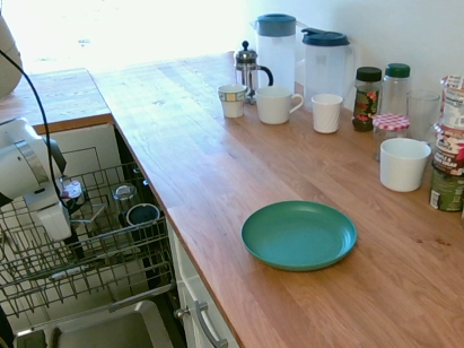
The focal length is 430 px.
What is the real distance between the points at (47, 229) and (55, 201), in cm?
6.3
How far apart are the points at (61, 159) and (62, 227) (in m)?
0.156
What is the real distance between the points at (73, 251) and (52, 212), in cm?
16.2
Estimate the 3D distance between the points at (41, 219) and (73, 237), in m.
0.126
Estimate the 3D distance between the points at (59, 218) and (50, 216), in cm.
1.8
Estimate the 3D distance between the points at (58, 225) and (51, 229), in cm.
1.7
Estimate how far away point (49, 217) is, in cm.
92.8
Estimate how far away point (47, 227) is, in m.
0.933
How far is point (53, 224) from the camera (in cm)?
93.5
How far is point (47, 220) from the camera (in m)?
0.929
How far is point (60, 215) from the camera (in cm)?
93.6
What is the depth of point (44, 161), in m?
0.852
